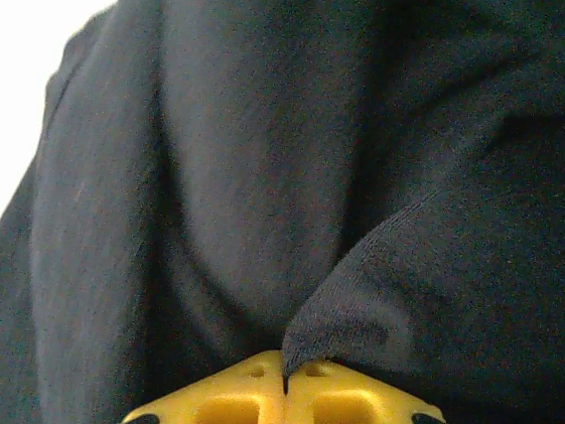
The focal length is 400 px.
depth of pixel (265, 336): 9.0 cm.
depth at pixel (229, 322): 8.9 cm.
pixel (136, 310) distance to camera: 8.5 cm.
straight-line distance pixel (204, 405) to pixel (287, 267): 3.2 cm.
range to pixel (365, 261): 8.4 cm.
